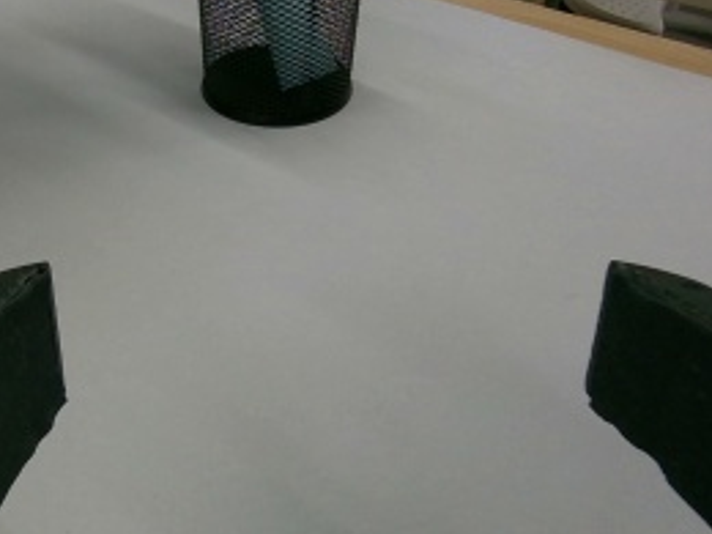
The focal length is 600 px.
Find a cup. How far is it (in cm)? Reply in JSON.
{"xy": [225, 4], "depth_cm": 26.9}
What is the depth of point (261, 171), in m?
0.276
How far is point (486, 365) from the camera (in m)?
0.197
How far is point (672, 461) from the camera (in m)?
0.079
